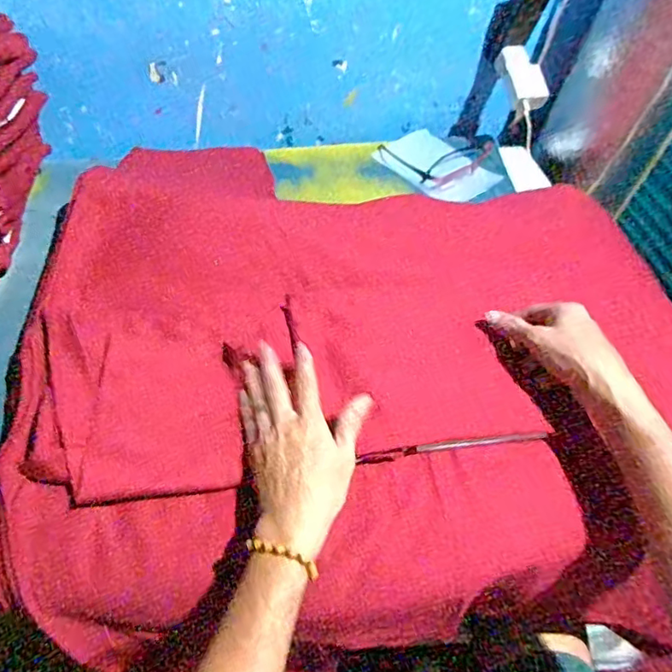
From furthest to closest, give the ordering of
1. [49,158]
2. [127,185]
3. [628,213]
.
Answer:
[628,213] → [49,158] → [127,185]

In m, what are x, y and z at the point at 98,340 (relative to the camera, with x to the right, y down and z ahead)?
(-0.255, 0.004, 0.530)

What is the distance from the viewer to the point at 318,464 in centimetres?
45.8

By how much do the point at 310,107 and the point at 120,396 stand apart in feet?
1.967

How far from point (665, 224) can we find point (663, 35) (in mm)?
316

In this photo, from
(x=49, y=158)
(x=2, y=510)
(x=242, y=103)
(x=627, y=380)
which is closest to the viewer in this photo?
(x=2, y=510)

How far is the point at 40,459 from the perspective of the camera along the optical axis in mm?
439

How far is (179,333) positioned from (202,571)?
24.1cm

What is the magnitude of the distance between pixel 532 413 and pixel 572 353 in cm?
6.8

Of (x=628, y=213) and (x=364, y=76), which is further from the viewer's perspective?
(x=628, y=213)

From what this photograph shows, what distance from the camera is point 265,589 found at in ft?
1.309

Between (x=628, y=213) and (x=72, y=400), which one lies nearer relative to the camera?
(x=72, y=400)

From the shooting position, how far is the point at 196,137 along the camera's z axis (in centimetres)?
85.6

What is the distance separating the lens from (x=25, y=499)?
0.435 metres

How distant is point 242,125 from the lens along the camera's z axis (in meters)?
0.874

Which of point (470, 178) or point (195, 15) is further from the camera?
point (470, 178)

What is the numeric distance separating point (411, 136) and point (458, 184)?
14.2 cm

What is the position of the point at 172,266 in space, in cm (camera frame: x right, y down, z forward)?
(-19.8, -8.1, 60.4)

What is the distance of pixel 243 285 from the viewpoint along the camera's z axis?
2.007 ft

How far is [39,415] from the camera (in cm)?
46.2

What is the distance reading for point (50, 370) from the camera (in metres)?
0.498

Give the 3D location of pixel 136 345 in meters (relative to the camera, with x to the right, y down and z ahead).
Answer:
(-0.218, 0.010, 0.541)

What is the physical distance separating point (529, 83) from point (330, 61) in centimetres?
28.9
